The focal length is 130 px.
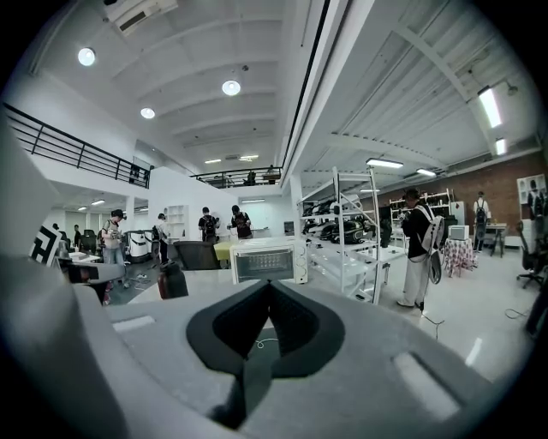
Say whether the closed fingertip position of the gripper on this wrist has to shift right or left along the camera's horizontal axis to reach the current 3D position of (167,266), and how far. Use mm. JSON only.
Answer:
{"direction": "left", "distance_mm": 465}

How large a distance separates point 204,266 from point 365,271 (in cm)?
195.5

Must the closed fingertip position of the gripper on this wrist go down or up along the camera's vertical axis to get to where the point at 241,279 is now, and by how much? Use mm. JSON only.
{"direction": "down", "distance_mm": 334}

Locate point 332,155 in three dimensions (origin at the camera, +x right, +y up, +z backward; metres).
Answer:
(1.485, 1.493, -2.815)

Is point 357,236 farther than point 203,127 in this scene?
No

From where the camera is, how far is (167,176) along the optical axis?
419.3 centimetres

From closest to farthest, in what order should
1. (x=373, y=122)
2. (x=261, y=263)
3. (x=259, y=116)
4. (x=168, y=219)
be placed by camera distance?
(x=261, y=263)
(x=373, y=122)
(x=168, y=219)
(x=259, y=116)

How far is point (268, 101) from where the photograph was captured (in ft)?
13.923

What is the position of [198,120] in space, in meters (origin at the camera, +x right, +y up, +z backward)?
(-3.358, 4.436, -4.684)

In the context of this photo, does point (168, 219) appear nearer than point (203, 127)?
Yes

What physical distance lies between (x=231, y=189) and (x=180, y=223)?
261.2 centimetres

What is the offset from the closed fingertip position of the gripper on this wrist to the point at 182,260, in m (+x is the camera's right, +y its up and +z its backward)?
(-0.971, -0.423, -1.130)

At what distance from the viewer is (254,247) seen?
0.665m

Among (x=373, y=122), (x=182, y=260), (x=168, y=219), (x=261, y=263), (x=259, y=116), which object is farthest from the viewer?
(x=259, y=116)

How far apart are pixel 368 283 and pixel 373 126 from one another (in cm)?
298.5

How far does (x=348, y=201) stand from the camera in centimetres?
138.1

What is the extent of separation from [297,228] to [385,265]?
2164 mm

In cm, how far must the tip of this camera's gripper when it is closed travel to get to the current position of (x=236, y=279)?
65.6

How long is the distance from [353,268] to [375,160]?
2.268 m

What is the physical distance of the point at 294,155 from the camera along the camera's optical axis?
9.235 ft

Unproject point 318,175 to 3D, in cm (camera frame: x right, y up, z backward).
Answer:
(156.3, 140.0, -410.7)

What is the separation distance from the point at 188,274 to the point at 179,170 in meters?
8.507

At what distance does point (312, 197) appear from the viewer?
8.452ft

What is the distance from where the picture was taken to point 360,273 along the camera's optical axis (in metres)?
1.425

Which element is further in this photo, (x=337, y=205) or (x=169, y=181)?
(x=169, y=181)

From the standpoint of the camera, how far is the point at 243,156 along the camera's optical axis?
7899mm

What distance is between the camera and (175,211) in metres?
4.061
